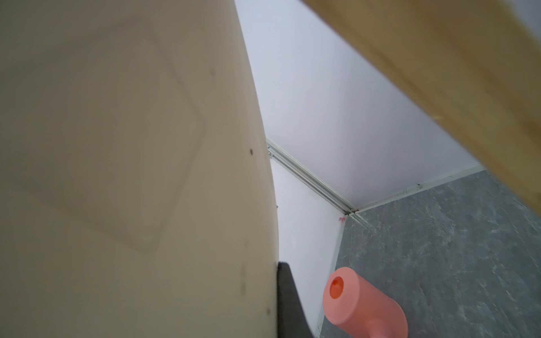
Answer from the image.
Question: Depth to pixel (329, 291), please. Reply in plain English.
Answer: Estimated at 39cm.

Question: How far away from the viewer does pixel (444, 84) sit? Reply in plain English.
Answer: 6cm from the camera.

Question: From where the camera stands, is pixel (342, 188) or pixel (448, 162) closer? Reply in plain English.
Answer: I'd say pixel (448, 162).

